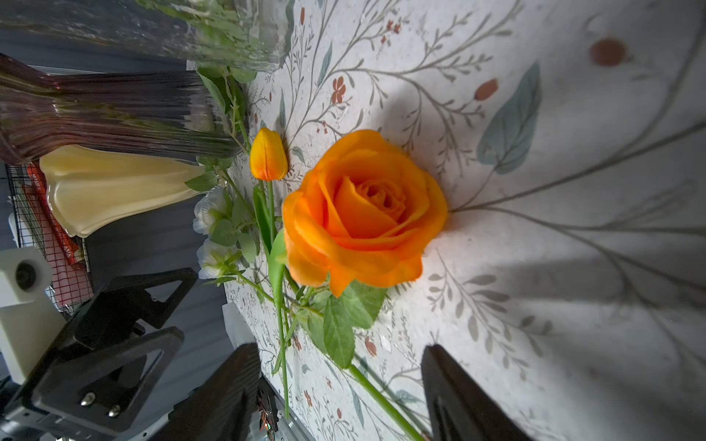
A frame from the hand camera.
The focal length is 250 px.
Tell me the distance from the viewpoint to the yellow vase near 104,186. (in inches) 14.5 inches
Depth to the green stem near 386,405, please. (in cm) 16.5 centimeters
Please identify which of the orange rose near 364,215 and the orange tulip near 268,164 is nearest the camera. The orange rose
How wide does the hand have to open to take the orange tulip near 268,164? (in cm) 3.2 centimeters
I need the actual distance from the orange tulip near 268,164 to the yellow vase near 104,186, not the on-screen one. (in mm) 324 millimeters
